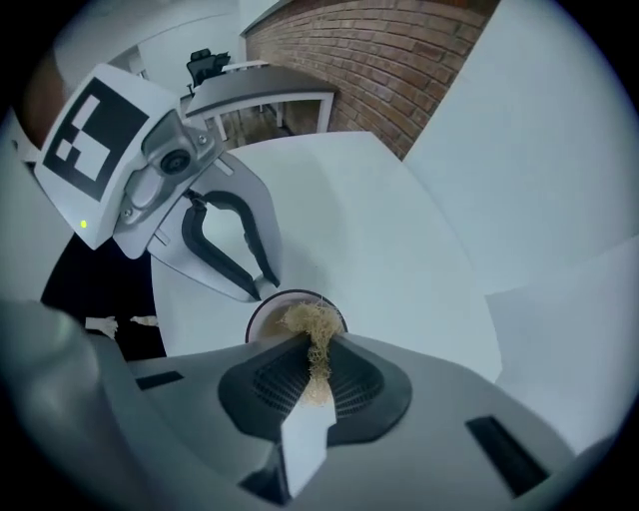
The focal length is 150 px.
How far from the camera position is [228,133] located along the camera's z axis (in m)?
1.35

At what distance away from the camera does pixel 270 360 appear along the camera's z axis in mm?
67

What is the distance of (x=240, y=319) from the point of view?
187 mm

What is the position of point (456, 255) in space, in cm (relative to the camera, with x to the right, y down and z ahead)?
(31.5, -0.4, 28.1)

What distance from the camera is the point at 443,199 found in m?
0.29

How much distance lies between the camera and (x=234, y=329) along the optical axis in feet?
0.60

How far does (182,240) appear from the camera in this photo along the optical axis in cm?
8.5

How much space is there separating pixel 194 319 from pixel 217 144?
22.8cm

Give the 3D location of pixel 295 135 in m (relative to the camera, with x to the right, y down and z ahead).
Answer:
(-0.267, -1.235, 1.273)

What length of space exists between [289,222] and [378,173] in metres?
0.25

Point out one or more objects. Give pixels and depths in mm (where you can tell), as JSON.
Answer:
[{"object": "brick wall", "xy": [398, 49]}, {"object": "cup", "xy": [265, 315], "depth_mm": 113}, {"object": "dark desk", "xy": [261, 89]}]

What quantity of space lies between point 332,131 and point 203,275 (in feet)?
3.68

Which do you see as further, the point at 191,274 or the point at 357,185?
the point at 357,185

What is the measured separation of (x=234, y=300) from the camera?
193mm

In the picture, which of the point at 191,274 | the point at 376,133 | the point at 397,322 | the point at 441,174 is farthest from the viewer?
the point at 376,133

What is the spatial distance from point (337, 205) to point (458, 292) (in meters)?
0.32

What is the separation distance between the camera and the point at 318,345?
101 mm
